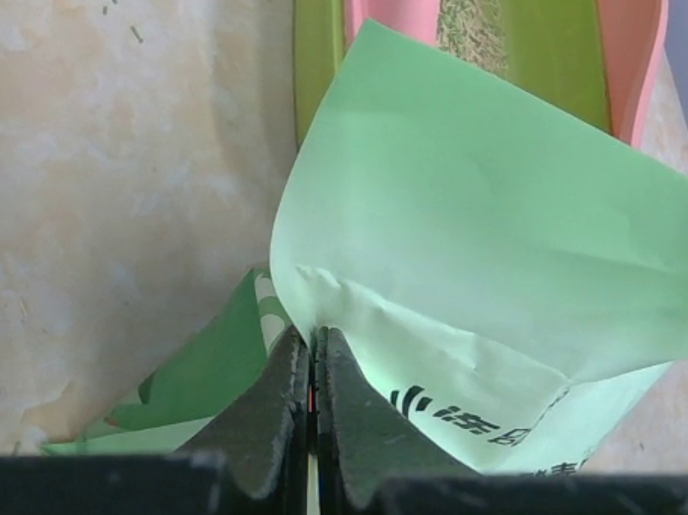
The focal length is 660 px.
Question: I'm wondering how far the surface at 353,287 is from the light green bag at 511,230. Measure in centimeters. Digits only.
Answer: 3.3

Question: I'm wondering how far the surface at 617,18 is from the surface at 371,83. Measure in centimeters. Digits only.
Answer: 50.9

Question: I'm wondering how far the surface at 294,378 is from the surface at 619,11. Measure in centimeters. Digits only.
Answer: 54.1

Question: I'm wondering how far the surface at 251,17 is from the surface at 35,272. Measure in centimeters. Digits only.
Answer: 23.0

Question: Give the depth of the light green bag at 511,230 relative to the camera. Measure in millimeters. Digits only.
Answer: 128

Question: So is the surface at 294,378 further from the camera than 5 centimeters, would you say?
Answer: Yes

